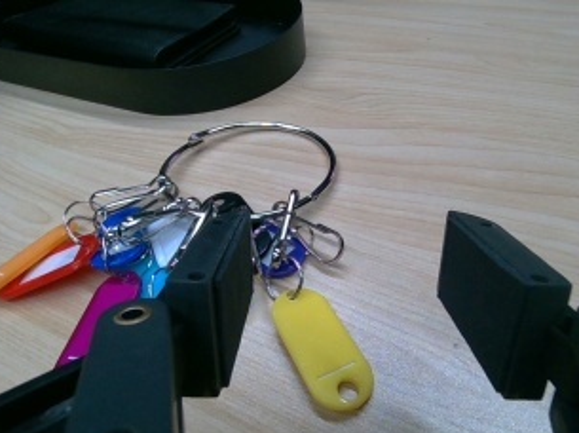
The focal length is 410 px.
Query: If the robot turned its wrist camera as little as possible so that the black wallet just slipped out of view, would it turn left or right? Format: JSON
Result: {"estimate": "right"}
Query: Which way, right or left, is the correct direction to pan the camera to centre the black wallet? Format: JSON
Result: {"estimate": "left"}
Query: For which would a laser rangefinder at the camera measure a shorter light flight time: the black wallet or the yellow tag at x=335, y=367? Format: JSON
Result: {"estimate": "the yellow tag"}
Query: When handing tools across in bottom-to-top image order, which of the black wallet or the yellow tag at x=335, y=367 passes over first? Format: JSON
Result: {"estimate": "the yellow tag"}
